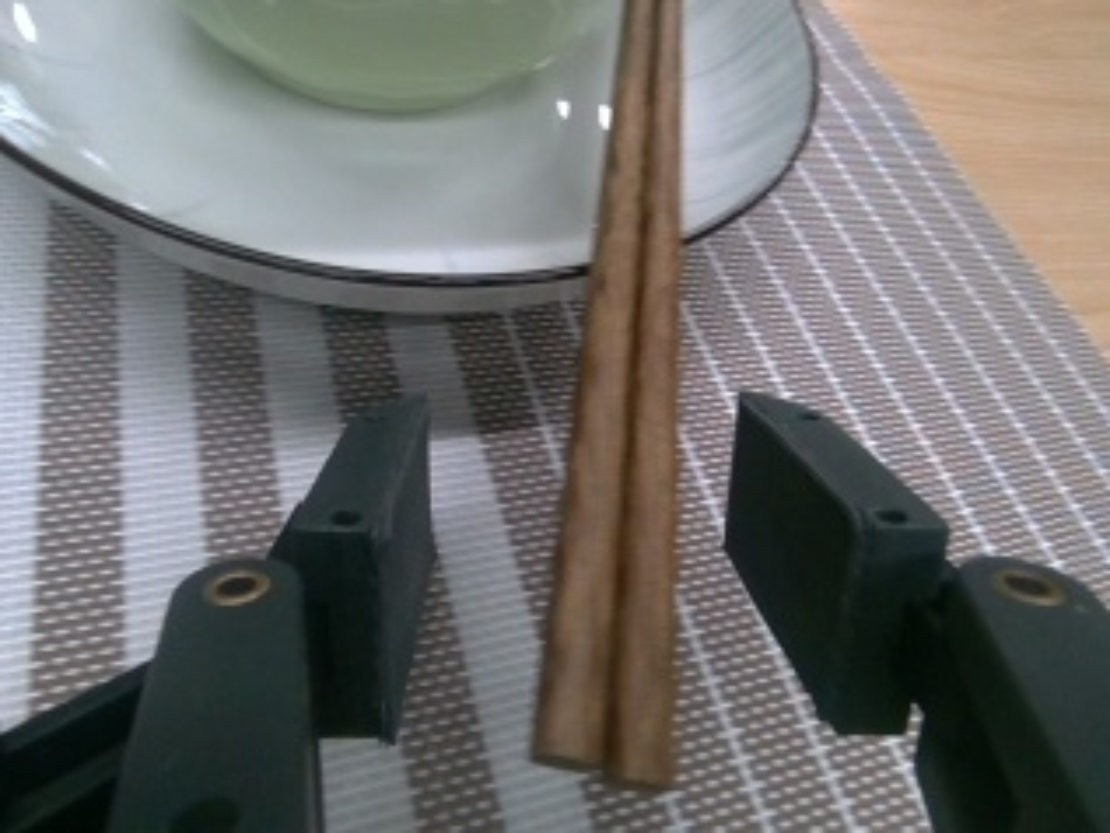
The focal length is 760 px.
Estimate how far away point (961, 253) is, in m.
0.187
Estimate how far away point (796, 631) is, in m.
0.083
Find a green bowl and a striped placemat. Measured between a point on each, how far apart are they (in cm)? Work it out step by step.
Green bowl: at (376, 47), depth ≈ 13.0 cm
Striped placemat: at (26, 519), depth ≈ 10.9 cm
Gap across the image ≈ 9.2 cm
Depth gap = 13.0 - 10.9 = 2.1 cm
Distance = √(gap across the image² + depth gap²) = √(9.2² + 2.1²) = 9.4 cm
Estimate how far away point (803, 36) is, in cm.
16.2
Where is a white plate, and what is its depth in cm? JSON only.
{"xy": [341, 222], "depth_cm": 14.1}
